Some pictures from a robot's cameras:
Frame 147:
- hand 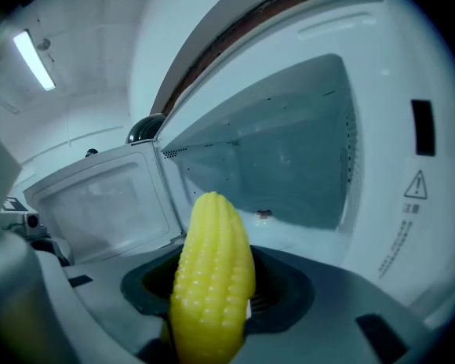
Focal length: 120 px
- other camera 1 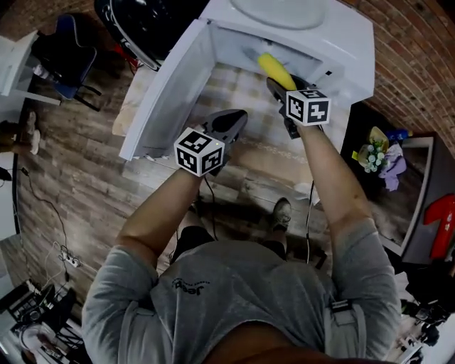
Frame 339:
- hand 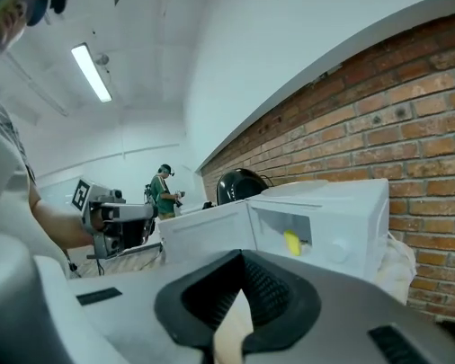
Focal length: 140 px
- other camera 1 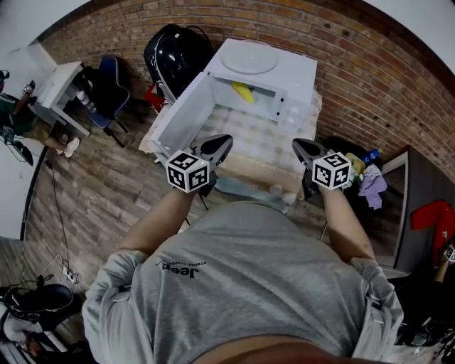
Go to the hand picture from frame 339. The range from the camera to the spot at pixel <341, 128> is 370 millimetres.
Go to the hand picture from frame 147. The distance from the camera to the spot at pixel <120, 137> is 1753 millimetres.
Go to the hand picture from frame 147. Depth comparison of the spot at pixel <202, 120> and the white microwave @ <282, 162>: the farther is the white microwave @ <282, 162>.
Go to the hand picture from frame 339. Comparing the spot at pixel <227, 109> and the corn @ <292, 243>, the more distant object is the spot at pixel <227, 109>.
